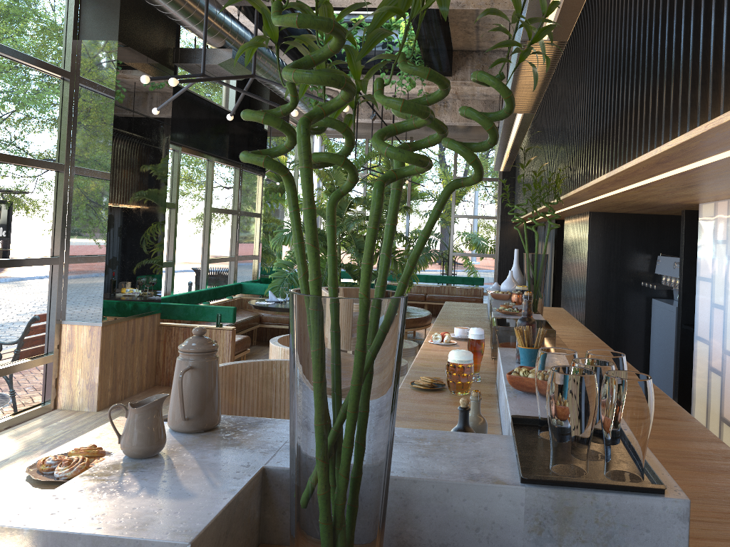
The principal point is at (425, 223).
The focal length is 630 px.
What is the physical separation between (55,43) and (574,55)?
440cm

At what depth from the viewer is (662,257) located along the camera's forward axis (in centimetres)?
669

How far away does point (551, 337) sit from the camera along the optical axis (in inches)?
123

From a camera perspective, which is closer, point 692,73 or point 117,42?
point 692,73

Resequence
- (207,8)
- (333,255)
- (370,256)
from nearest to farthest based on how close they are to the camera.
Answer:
(370,256) → (333,255) → (207,8)

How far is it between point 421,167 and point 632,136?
7.40 feet

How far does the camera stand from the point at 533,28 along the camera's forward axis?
1136mm

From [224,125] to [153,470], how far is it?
8.04m

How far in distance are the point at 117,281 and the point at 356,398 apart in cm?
549

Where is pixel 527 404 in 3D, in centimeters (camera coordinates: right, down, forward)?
(29, 52, 182)

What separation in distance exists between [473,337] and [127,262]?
14.3 ft

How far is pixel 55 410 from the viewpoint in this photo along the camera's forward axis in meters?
5.52

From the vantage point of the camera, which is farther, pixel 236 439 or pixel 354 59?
pixel 236 439

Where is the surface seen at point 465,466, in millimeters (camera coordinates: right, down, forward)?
(83, 502, 1302)

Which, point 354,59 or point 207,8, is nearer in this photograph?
point 354,59

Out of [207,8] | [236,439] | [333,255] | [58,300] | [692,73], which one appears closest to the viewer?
[333,255]

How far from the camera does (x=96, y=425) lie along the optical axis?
204 inches

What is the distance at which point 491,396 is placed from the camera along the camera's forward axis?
98.4 inches

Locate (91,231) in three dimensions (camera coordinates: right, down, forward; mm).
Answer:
(-2943, 72, 5580)

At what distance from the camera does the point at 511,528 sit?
47.7 inches

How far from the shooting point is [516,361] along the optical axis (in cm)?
242

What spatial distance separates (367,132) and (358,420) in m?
12.9

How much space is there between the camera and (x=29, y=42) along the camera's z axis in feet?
16.8
